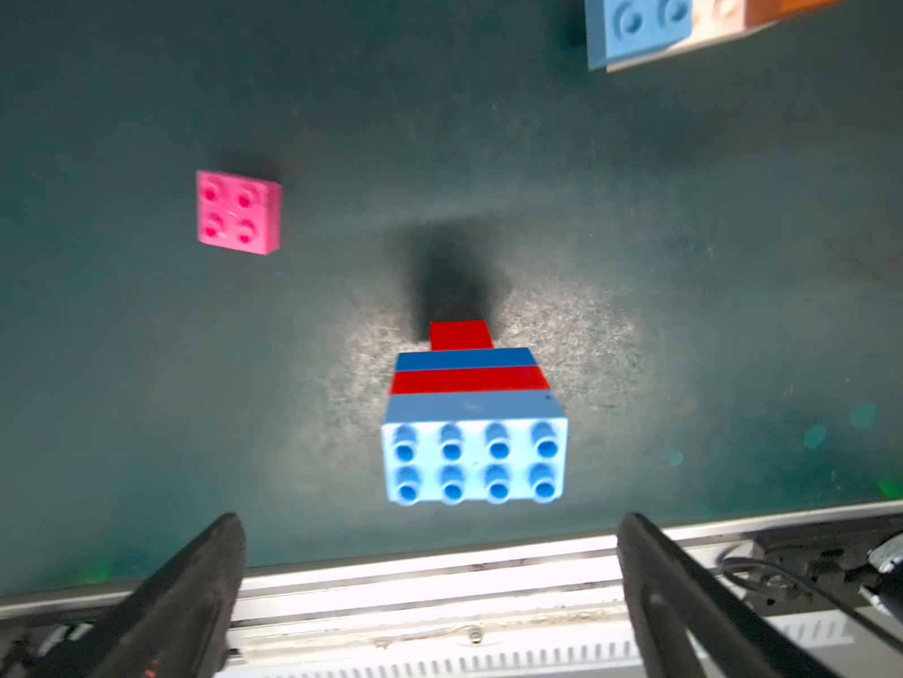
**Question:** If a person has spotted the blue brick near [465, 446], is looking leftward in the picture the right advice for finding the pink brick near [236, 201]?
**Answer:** yes

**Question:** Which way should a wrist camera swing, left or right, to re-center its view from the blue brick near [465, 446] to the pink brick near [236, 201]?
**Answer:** left

